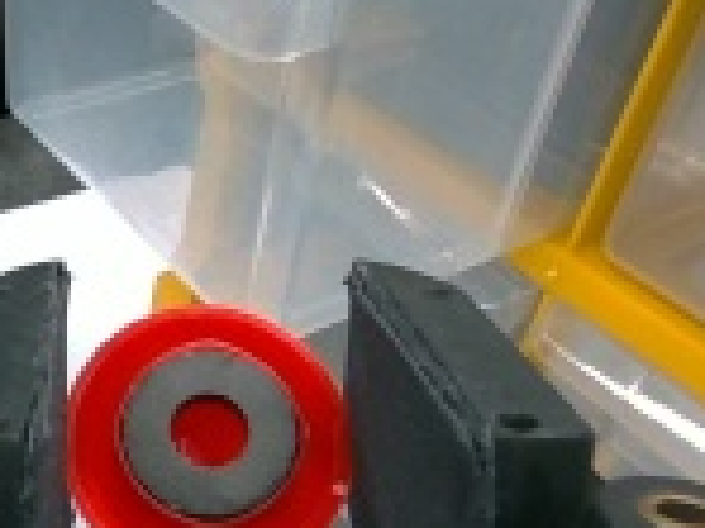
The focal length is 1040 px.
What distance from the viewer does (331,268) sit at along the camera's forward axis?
0.210 m

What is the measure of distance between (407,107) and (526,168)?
0.048m

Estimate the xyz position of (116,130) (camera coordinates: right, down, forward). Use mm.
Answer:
(-52, -30, 224)

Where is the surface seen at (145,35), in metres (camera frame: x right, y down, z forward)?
(-0.041, -0.046, 0.204)

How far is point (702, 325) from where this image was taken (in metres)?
0.250

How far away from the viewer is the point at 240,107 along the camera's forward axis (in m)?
0.185

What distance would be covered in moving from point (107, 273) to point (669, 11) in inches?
15.14

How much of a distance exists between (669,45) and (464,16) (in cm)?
6.3

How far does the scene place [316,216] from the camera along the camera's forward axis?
0.646 ft

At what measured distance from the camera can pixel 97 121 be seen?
229 mm

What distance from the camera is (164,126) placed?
208 mm

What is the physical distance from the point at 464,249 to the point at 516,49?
0.050 meters

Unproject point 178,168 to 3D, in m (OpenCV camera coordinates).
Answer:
(-0.036, -0.019, 0.208)

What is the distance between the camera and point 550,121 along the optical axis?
0.228 m

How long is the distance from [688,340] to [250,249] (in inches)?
4.10

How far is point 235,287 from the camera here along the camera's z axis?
207mm

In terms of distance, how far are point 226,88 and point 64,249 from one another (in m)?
0.403

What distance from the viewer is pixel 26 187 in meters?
1.731
